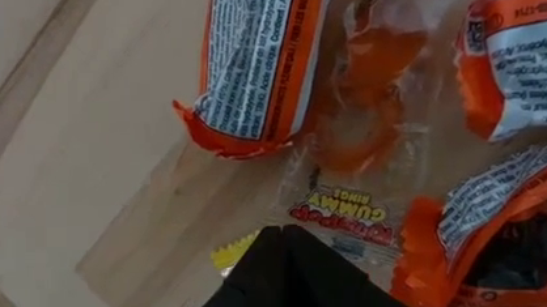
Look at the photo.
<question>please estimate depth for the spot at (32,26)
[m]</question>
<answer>Roughly 0.123 m.</answer>
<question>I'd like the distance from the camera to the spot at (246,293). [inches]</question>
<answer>It's 2.7 in away.</answer>
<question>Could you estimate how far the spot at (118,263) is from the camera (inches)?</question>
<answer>About 5.2 in from the camera.</answer>
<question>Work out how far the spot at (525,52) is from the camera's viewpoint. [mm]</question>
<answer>Its depth is about 85 mm.</answer>
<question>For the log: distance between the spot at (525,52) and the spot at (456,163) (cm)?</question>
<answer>About 3.3 cm.</answer>
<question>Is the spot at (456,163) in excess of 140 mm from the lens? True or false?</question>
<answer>False</answer>
